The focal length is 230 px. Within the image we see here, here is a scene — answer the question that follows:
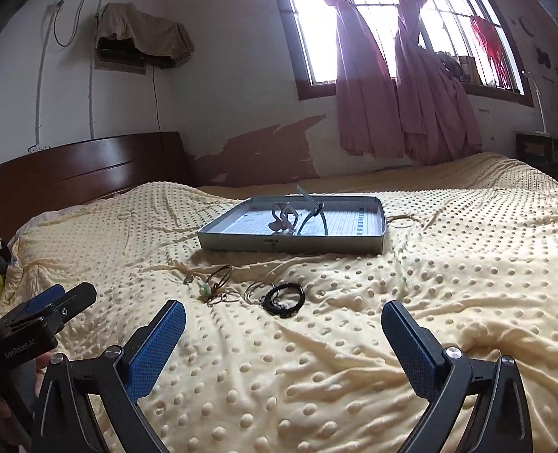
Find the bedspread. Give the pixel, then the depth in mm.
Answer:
(450,264), 216 mm

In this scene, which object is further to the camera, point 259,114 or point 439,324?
point 259,114

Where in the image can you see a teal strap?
(324, 221)

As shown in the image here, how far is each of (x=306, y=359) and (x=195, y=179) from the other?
1586mm

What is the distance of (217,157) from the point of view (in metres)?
1.49

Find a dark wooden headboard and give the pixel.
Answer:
(83, 170)

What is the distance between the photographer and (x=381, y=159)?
1.20m

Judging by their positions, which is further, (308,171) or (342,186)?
(308,171)

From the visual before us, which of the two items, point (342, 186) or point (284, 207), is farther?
point (342, 186)

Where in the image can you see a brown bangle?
(221, 274)

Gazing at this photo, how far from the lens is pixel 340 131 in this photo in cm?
119.8

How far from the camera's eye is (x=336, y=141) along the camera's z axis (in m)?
1.25

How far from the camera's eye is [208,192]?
1.25 meters

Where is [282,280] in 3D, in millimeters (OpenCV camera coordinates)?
(5, 74, 310)

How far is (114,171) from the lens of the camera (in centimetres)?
91.4

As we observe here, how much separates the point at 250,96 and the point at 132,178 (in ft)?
2.79

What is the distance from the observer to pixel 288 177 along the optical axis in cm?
140.9

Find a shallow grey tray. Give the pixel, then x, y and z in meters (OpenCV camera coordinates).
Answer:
[242,245], at (-0.065, 0.034, 0.409)

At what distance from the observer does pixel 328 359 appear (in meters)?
0.15

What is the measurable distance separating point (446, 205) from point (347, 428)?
0.52 meters

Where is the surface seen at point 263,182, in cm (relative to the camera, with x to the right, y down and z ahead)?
(-10.1, -28.3, 146.4)

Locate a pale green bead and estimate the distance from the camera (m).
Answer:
[204, 290], 0.317 m

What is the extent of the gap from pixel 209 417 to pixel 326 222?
0.42m
